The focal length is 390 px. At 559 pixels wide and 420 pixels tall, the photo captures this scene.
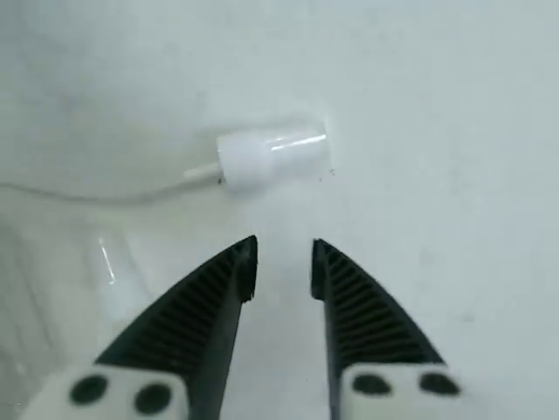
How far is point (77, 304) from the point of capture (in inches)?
8.37

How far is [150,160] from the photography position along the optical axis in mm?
185

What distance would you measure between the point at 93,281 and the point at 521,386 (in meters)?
0.24

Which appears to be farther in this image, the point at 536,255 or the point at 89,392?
the point at 536,255

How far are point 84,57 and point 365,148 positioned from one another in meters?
0.13

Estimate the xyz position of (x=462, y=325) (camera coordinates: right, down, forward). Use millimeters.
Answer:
(92, 60, 209)

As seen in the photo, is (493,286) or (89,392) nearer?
(89,392)

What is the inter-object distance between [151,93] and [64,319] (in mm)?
134

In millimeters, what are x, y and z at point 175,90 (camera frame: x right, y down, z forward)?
(-50, -53, 175)

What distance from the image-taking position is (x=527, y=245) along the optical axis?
0.20m

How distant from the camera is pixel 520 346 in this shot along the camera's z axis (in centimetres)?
21.3

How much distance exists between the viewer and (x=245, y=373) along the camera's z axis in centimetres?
22.5

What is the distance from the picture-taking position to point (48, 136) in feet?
0.60

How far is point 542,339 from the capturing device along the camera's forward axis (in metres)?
0.21

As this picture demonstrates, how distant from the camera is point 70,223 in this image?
0.642 ft

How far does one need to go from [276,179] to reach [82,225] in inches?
3.90

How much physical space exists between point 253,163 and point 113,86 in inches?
2.75

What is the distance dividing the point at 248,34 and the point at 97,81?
0.07m

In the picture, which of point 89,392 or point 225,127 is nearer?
point 89,392

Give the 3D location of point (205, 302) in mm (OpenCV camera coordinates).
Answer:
(-22, 24, 104)

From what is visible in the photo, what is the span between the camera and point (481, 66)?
172 millimetres
